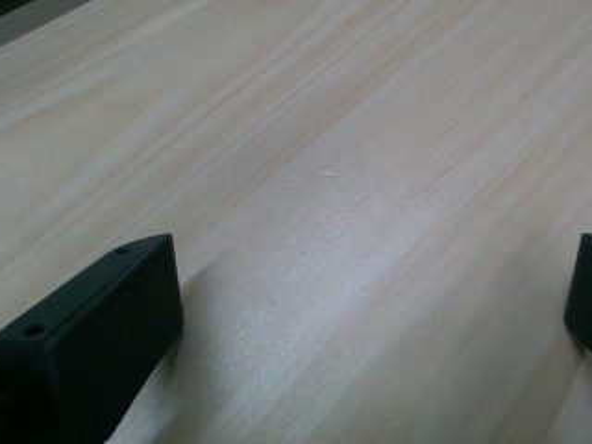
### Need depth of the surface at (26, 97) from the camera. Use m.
0.182 meters.

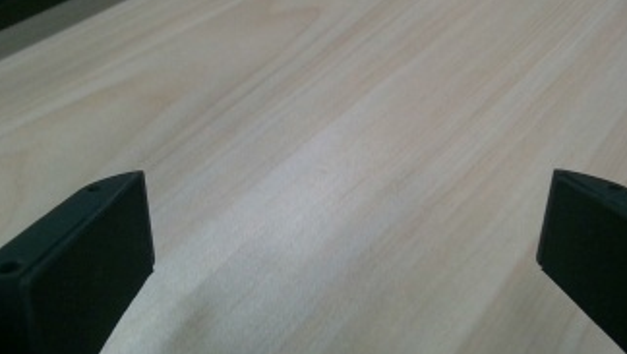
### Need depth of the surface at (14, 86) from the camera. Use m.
0.191 meters.

